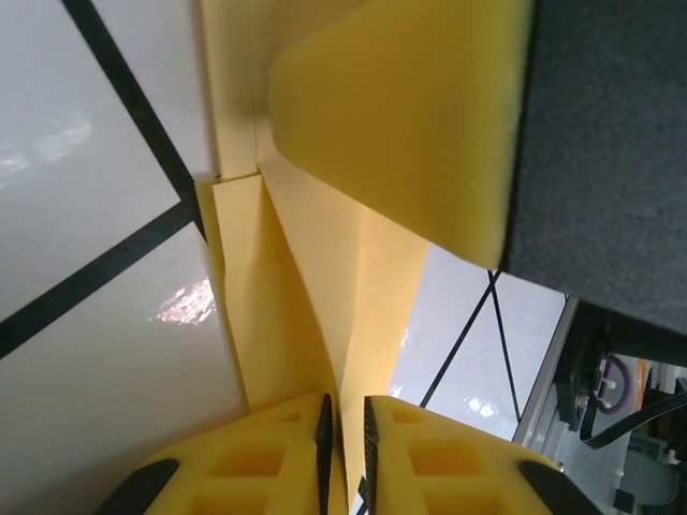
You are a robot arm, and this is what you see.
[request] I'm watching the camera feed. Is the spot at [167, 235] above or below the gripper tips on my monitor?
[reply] above
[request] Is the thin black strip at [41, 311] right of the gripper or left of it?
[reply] left
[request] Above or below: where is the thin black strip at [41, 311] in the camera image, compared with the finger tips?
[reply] above
